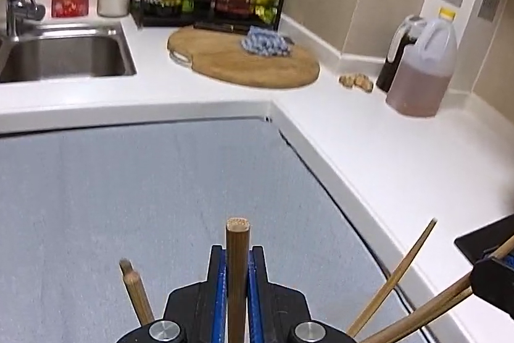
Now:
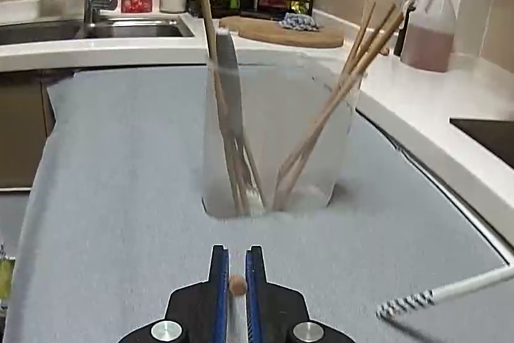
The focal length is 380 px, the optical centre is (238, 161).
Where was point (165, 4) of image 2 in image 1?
[103, 6]
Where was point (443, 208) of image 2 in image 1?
out of view
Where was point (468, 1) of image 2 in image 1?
[471, 33]
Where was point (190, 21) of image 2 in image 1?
[132, 34]
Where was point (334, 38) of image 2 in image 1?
[308, 70]
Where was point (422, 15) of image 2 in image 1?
[421, 54]
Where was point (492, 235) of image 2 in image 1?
out of view
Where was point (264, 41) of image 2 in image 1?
[223, 80]
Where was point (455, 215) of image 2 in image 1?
out of view
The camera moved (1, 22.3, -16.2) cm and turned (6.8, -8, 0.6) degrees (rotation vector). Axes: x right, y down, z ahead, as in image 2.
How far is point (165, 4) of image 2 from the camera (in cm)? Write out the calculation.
Same point in image 1: (103, 6)
Lens distortion: too large to triangulate
Depth: about 119.9 cm
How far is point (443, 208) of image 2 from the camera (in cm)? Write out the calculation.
Same point in image 1: out of view, so can't triangulate
Depth: about 42.4 cm
